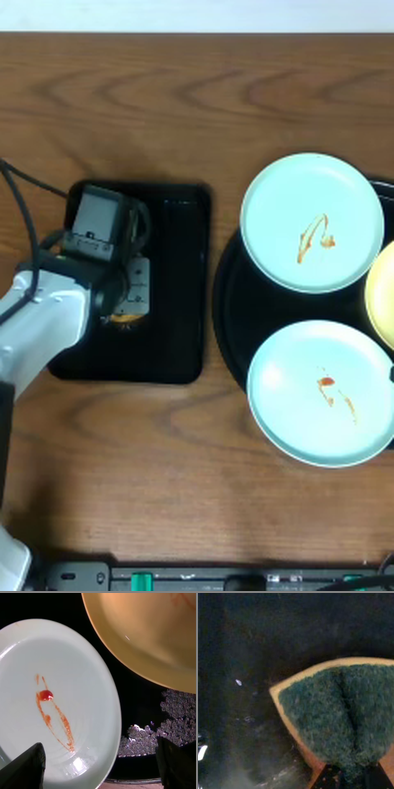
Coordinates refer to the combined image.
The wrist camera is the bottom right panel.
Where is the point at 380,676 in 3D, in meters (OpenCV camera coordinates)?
(0.030, -0.005, 0.082)

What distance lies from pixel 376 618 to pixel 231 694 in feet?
0.240

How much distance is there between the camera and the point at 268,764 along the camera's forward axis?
0.116m

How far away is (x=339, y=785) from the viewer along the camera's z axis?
0.073 m

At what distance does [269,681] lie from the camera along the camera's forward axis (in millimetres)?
112

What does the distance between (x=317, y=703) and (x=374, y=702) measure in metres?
0.020

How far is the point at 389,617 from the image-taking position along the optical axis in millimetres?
100

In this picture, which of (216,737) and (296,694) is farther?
(216,737)

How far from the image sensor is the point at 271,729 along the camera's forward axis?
11.4cm

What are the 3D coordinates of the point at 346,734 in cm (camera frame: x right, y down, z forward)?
(1.7, 1.5, 8.0)

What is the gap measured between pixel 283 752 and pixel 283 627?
0.183 ft

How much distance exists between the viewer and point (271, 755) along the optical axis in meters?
0.115

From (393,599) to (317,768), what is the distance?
0.078 metres

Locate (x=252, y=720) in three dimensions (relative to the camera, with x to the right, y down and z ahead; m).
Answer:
(-0.018, 0.013, 0.116)

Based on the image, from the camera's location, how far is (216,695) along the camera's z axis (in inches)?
4.63

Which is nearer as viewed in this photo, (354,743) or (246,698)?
(354,743)

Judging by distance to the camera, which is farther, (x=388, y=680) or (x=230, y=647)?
(x=230, y=647)

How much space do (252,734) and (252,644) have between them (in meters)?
0.040

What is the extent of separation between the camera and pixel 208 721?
11.9 cm

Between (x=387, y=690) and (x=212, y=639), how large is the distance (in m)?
0.080

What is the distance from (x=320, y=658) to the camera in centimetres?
10.7
